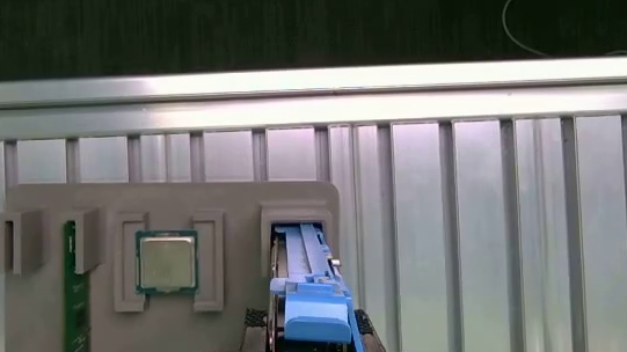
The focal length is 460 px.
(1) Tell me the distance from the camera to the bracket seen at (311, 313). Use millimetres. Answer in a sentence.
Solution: The camera is 126mm from the bracket seen at (311, 313).
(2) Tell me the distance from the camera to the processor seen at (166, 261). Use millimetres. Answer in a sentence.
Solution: The camera is 268mm from the processor seen at (166, 261).
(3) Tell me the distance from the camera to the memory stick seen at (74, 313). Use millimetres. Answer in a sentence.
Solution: The camera is 263mm from the memory stick seen at (74, 313).
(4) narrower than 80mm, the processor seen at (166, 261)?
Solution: yes
